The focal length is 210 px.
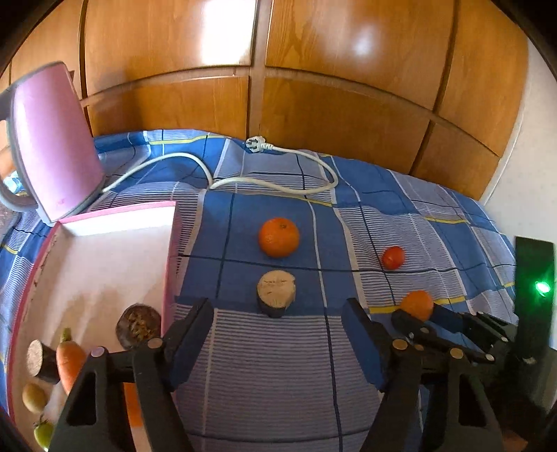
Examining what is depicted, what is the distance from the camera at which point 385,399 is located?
4.5 cm

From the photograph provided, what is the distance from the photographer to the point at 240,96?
1.020ft

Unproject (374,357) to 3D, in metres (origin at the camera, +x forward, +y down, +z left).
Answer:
(0.069, 0.045, -0.038)

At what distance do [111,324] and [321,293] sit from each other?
192 millimetres

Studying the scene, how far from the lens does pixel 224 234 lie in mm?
222

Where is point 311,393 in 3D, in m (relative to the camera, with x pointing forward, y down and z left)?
(0.126, 0.109, -0.025)

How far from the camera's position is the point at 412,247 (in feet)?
0.803

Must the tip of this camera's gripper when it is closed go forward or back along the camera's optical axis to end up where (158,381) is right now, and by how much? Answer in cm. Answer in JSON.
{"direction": "back", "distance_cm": 8.1}

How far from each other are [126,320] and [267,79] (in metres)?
0.391

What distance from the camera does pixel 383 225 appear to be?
10.49 inches

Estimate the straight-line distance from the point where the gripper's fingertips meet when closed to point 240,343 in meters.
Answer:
0.053

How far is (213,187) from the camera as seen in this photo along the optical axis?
24.6 centimetres

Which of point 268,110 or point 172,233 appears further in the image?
point 268,110

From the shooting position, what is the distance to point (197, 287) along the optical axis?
0.577 feet

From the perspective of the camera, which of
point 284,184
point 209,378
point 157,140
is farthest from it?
point 157,140

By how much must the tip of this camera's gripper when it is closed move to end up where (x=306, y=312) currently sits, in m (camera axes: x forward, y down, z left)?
(0.045, 0.025, -0.026)

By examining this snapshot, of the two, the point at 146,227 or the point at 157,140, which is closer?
the point at 146,227

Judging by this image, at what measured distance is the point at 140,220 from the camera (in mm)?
197

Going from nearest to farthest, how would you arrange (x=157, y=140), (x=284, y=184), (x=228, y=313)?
(x=228, y=313) → (x=284, y=184) → (x=157, y=140)

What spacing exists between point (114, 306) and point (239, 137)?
35.0 centimetres

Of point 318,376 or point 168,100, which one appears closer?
point 318,376

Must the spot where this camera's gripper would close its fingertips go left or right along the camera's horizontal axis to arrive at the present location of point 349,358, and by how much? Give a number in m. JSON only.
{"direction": "right", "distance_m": 0.059}

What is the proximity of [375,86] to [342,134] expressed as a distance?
0.125 m

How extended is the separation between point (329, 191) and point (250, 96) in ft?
0.739

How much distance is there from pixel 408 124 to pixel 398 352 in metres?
0.467

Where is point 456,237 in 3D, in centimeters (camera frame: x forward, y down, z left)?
(27.6, -0.9, -31.3)

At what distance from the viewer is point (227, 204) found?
0.235 m
